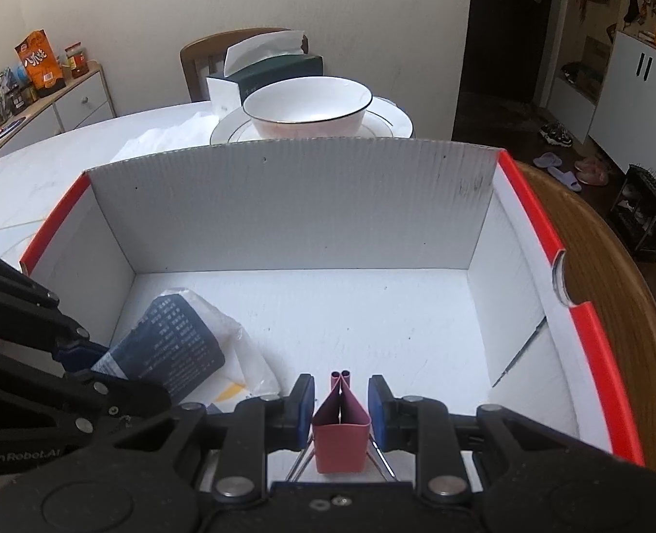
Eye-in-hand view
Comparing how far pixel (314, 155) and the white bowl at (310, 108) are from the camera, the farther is the white bowl at (310, 108).
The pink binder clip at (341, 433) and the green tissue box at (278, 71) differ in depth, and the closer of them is the pink binder clip.
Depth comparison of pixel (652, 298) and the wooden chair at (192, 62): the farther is the wooden chair at (192, 62).
